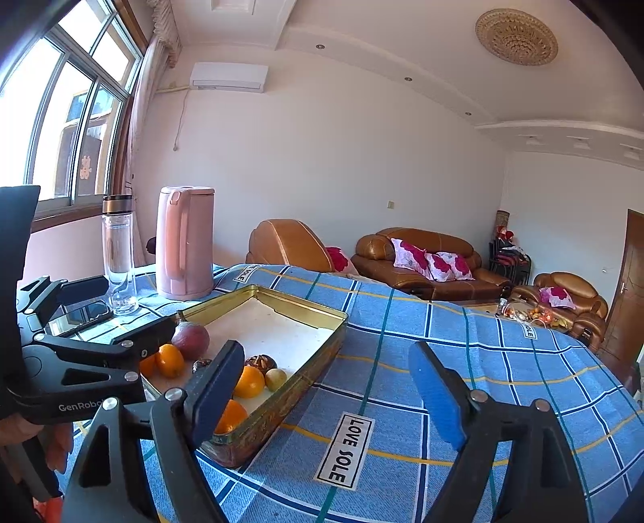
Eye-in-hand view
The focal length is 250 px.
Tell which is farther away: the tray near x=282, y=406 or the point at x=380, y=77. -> That would be the point at x=380, y=77.
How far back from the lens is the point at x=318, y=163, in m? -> Looks like 2.468 metres.
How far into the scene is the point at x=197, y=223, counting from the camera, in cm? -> 43.2 centimetres from the camera.
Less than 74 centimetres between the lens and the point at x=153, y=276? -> yes
